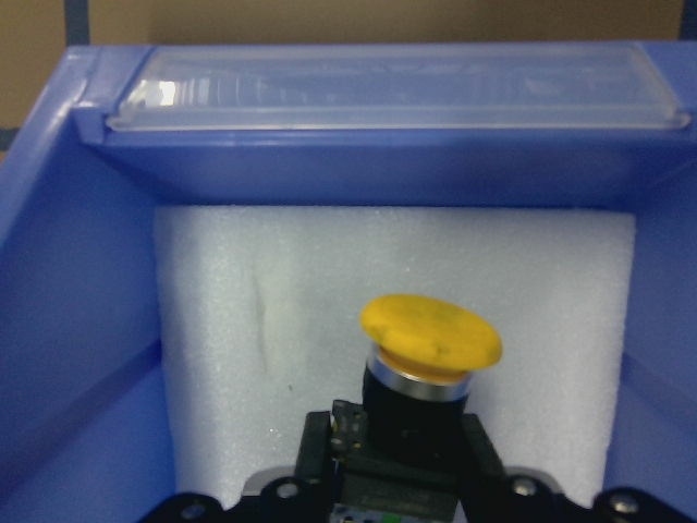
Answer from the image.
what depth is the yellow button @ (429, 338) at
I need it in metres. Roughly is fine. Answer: 0.13m
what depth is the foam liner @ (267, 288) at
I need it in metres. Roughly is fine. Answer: 0.19m
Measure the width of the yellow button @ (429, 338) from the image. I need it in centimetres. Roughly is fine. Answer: 4cm
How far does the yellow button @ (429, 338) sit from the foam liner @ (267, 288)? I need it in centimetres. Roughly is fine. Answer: 8cm
